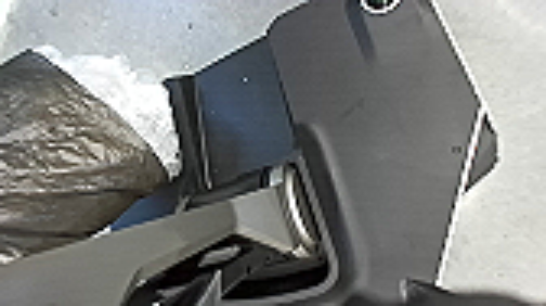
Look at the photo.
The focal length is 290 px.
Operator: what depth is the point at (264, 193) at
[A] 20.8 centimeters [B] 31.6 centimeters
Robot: B
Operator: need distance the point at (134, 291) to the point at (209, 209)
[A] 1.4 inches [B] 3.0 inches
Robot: B
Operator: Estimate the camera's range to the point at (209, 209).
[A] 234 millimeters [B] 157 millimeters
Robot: A
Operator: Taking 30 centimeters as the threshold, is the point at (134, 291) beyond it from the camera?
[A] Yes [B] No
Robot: B
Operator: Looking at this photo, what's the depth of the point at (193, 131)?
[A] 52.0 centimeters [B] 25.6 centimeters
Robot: A
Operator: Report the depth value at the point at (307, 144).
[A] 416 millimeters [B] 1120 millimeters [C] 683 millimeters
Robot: A
